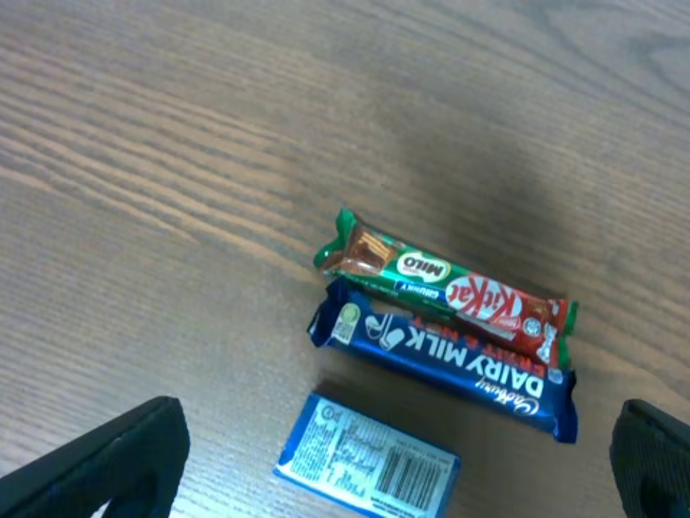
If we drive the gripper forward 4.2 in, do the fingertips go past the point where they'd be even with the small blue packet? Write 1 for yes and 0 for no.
1

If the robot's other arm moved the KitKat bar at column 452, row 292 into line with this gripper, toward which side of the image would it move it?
Left

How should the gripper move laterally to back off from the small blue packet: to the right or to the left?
Right

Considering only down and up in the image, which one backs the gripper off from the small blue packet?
Up

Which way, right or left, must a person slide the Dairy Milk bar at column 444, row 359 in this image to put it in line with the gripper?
Left

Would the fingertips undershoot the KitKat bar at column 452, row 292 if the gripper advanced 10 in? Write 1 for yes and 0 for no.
0

